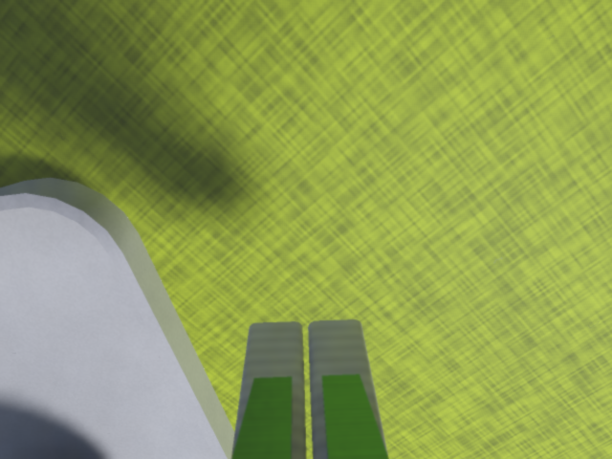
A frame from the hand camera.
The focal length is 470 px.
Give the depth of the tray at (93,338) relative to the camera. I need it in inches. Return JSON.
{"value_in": 5.4}

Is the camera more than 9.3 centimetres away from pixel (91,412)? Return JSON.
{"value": true}

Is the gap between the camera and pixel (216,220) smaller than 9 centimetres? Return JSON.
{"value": false}

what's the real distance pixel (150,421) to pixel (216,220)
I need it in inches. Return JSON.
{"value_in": 2.9}

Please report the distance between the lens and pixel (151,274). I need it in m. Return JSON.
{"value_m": 0.128}

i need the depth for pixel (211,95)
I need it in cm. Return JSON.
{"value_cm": 11.2}

